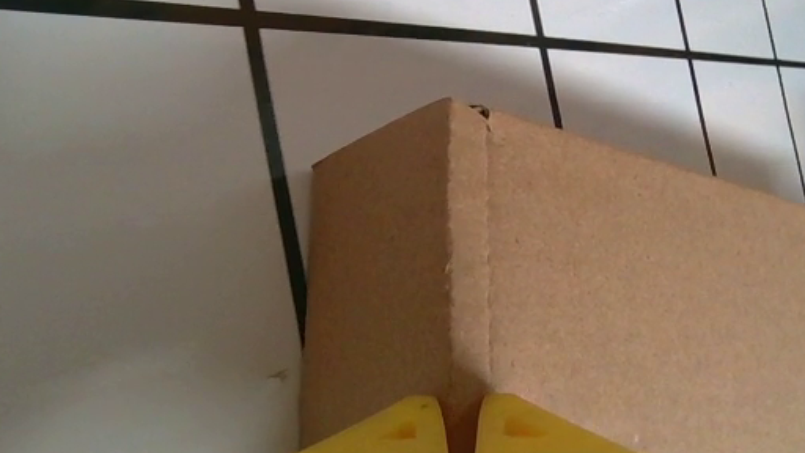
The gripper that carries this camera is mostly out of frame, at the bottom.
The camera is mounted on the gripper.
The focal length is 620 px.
If the gripper moves 0.088 m in the direction it points, is it still short of the cardboard at column 744, row 335, or not? Answer: no
Left or right: where is the cardboard at column 744, row 335 relative to the jaws? Answer: right
